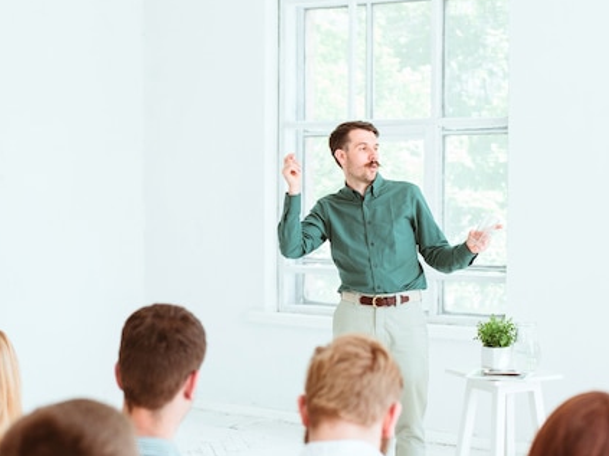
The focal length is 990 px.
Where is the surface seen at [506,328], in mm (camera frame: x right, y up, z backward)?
(727, -364, -3621)

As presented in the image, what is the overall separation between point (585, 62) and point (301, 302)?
2.21 metres

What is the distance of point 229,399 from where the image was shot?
6106mm

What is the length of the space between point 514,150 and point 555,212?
0.38 meters

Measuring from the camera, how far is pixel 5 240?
5.17m

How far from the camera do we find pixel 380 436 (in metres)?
1.77

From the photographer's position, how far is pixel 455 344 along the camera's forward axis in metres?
5.39

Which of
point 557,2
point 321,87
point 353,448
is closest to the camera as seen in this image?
point 353,448

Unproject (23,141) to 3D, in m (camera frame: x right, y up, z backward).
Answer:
(-1.51, 0.46, -5.28)

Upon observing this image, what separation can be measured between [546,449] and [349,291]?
8.91 feet

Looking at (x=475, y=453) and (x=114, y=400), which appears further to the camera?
(x=114, y=400)

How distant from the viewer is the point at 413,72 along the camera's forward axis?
18.6ft

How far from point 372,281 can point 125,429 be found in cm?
289

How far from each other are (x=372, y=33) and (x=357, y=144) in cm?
179

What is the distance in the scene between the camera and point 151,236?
6.32m

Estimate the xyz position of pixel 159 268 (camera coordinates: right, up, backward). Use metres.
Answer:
(-0.93, -0.26, -6.30)

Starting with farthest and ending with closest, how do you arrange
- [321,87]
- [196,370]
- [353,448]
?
[321,87] > [196,370] > [353,448]

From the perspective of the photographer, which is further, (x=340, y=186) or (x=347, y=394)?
(x=340, y=186)

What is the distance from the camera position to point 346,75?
233 inches

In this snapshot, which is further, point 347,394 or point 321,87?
point 321,87

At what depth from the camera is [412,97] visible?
568 cm

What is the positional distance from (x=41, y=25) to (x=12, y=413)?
3.73 metres

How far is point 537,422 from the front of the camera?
3.62 meters
